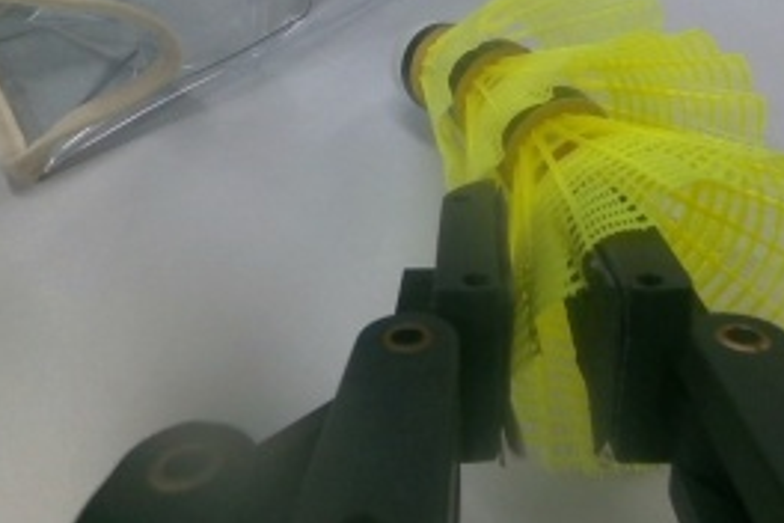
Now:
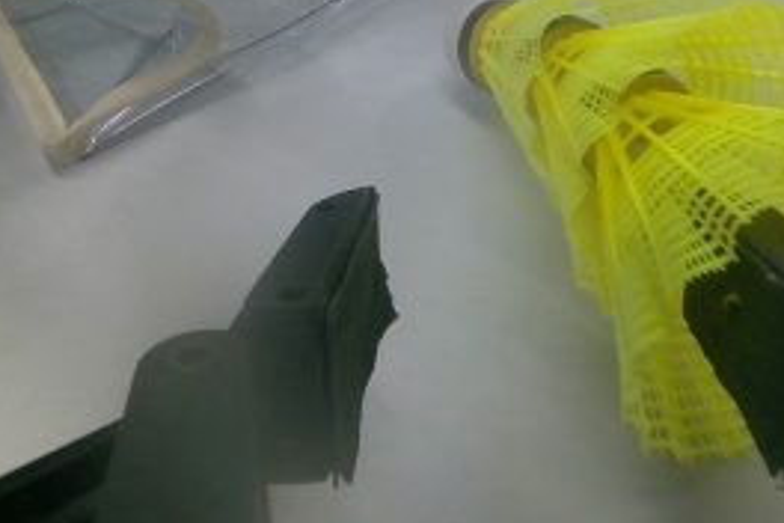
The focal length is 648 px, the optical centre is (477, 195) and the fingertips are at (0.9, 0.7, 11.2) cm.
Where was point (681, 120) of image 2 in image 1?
[578, 144]
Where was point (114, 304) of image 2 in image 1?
[65, 322]
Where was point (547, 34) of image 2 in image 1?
[476, 59]
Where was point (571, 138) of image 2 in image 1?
[479, 163]
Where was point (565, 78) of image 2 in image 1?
[483, 104]
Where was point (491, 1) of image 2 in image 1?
[435, 25]
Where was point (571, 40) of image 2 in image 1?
[497, 65]
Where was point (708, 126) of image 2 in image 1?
[594, 151]
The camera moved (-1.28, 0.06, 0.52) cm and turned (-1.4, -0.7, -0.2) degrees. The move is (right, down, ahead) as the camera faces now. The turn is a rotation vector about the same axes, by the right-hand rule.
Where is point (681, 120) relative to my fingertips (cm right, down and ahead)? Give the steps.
Same point in image 1: (578, 144)
Lens distortion: small
With the camera's turn undone = (578, 144) rotated by (1.4, 0.7, 0.2) degrees = (587, 128)
Parallax in x = 587 - 681 = -94 px
Pixels from centre = 587 - 477 = 110 px
Depth = (focal length · move right - pixels from centre · move ahead) / parallax = (648 · (-1.28) - 110 · 0.52) / (-94) = (-829.44 - 57.2) / (-94) = -886.64 / (-94) = 9.4 cm
Right of the camera = (x - centre x) · depth / focal length = (681 - 477) · 9.4 / 648 = 3.0 cm
Down from the camera = (y - centre y) · depth / focal length = (120 - 195) · 9.4 / 648 = -1.1 cm
Offset = (right, down, depth) - fingertips = (3.0, -1.1, 9.4) - (0.9, 0.7, 11.2) = (2.1, -1.8, -1.8) cm
Is that point where the fingertips would close? no
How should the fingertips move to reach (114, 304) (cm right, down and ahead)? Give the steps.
Same point in image 1: (65, 322)
Lens distortion: small
With the camera's turn undone = (65, 322) rotated by (1.4, 0.7, 0.2) degrees = (77, 303)
Parallax in x = 77 - 114 = -37 px
Pixels from centre = 77 - 477 = -400 px
Depth = (focal length · move right - pixels from centre · move ahead) / parallax = (648 · (-1.28) - (-400) · 0.52) / (-37) = (-829.44 - (-208)) / (-37) = -621.44 / (-37) = 16.8 cm
Right of the camera = (x - centre x) · depth / focal length = (114 - 477) · 16.8 / 648 = -9.4 cm
Down from the camera = (y - centre y) · depth / focal length = (304 - 195) · 16.8 / 648 = 2.8 cm
Offset = (right, down, depth) - fingertips = (-9.4, 2.8, 16.8) - (0.9, 0.7, 11.2) = (-10.3, 2.1, 5.6) cm
Is that point where the fingertips would close? no
